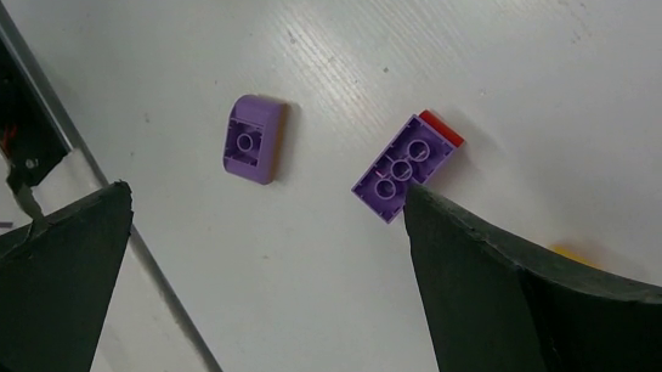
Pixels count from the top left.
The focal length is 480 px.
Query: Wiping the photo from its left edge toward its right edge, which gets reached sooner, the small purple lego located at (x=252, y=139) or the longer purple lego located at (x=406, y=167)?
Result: The small purple lego.
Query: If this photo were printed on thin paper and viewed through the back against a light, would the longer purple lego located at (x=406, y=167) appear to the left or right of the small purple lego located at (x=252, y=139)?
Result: Left.
